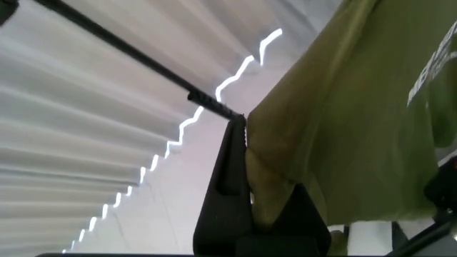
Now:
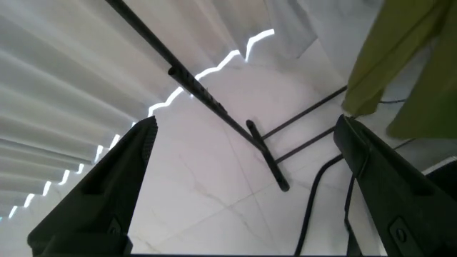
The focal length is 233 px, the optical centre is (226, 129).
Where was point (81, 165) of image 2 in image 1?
[130, 187]
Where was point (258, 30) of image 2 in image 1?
[267, 32]
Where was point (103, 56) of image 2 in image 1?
[131, 88]
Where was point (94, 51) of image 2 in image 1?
[123, 86]
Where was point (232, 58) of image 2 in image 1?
[248, 64]
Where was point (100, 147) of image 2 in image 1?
[143, 169]
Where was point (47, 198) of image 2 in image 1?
[106, 221]
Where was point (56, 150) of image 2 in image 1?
[106, 178]
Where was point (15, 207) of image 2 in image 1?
[83, 231]
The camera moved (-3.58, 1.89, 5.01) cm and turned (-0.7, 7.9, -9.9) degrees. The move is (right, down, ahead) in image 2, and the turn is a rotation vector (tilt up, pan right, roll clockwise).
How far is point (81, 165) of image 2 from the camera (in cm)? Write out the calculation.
Match in image 1: (130, 187)
Lens distortion: small
Corrected for the turn = (130, 187) rotated by (0.7, -7.9, 9.9) degrees = (81, 167)
Disparity in y = 167 - 165 = 2 px, too small to triangulate
Depth ≈ 164.3 cm
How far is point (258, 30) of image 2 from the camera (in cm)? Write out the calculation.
Match in image 1: (267, 32)
Lens distortion: small
Corrected for the turn = (267, 32) rotated by (0.7, -7.9, 9.9) degrees = (251, 36)
Disparity in x = 251 - 258 = -7 px, too small to triangulate
Depth ≈ 141.9 cm
